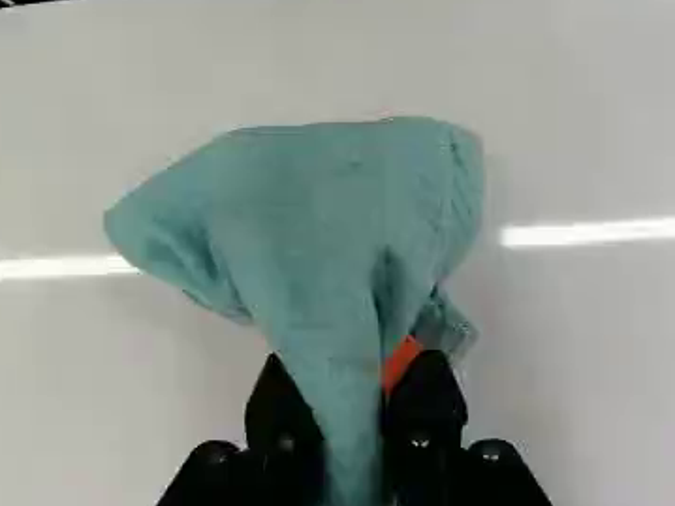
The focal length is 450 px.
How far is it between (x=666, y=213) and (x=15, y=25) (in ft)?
1.327

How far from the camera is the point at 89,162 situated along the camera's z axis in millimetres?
257

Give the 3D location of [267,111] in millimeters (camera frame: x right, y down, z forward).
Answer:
(-40, -80, 260)

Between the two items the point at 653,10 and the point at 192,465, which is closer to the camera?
the point at 192,465

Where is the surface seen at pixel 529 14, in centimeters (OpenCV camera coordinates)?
(11.6, -14.4, 27.0)

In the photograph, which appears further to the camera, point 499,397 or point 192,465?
point 499,397

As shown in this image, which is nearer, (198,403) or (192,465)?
(192,465)

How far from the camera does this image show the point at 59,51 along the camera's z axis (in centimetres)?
28.7

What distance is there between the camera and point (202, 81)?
271 millimetres

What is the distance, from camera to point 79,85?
0.277 m

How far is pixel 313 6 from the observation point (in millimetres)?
285

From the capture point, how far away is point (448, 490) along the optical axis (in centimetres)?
11.2

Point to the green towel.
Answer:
(318, 211)

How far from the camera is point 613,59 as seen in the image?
0.255 meters

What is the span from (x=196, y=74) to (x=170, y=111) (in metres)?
0.029

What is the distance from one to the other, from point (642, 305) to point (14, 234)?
32.2 cm

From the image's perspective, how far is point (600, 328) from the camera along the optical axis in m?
0.205
